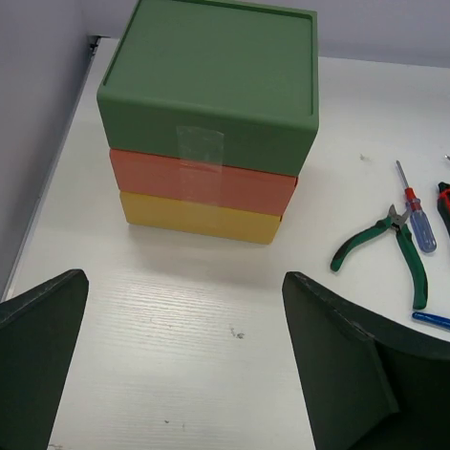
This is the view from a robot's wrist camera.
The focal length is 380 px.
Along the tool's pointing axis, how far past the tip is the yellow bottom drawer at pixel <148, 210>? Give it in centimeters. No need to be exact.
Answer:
Around 25 centimeters forward.
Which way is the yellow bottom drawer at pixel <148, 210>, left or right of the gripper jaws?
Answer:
Left, judging by the image.
